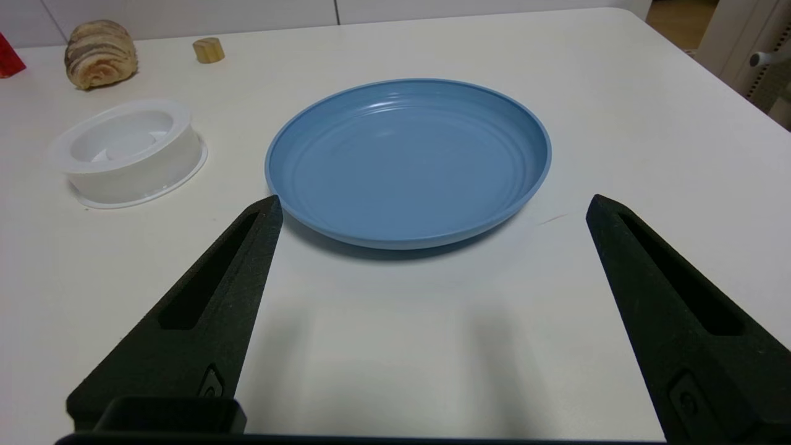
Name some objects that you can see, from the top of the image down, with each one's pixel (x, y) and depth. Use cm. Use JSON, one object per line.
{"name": "small yellow cylinder", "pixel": [207, 50], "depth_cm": 48.5}
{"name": "bread roll", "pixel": [102, 52], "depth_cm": 44.5}
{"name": "white plastic container", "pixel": [135, 152], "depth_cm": 32.5}
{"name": "blue plate", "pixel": [407, 164], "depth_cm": 30.7}

